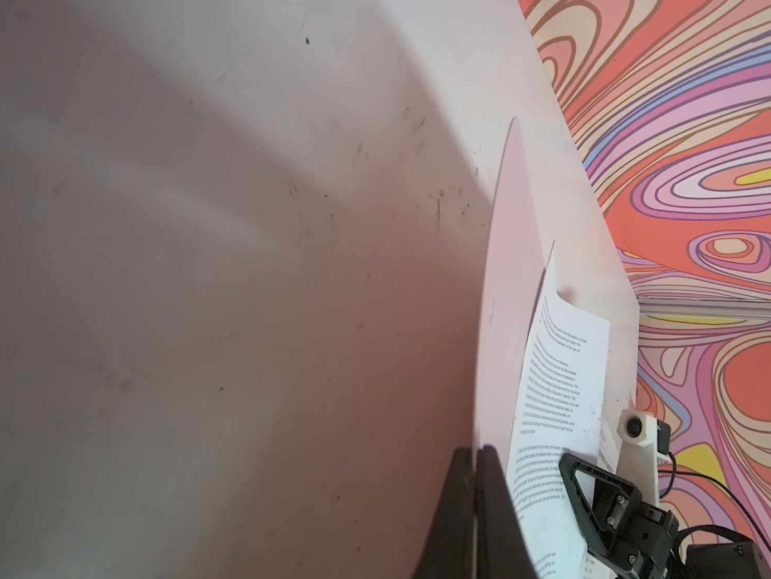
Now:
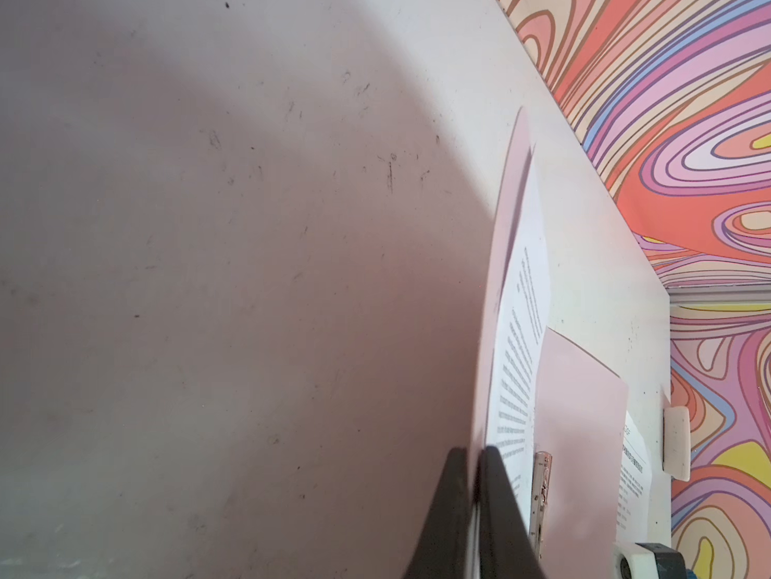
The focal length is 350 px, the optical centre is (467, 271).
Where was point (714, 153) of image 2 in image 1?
[701, 184]
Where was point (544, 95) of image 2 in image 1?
[555, 114]
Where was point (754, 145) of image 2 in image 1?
[737, 181]
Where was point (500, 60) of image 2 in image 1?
[528, 85]
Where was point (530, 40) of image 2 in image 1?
[549, 61]
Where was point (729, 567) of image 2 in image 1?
hidden
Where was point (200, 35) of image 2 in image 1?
[283, 76]
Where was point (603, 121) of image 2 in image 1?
[606, 144]
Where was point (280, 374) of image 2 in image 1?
[343, 428]
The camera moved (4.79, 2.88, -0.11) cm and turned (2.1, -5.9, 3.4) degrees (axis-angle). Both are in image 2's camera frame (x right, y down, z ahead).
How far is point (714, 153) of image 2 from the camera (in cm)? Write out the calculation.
In image 1: (701, 184)
Lens distortion: small
Corrected for the turn = (701, 184) rotated by (-2.1, 5.9, -3.4) degrees = (749, 176)
Shift in x = 749 - 714 = 35 px
Pixels from centre = 749 - 467 = 282 px
Depth = (focal length * move right - pixels from centre * move ahead) / shift = (350 * 4.79 - 282 * (-0.11)) / 35 = (1676.5 - (-31.02)) / 35 = 1707.52 / 35 = 48.8 cm
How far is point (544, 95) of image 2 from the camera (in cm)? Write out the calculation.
In image 1: (555, 114)
Lens distortion: small, but non-square pixels can throw off triangulation
Estimated depth: about 37.6 cm
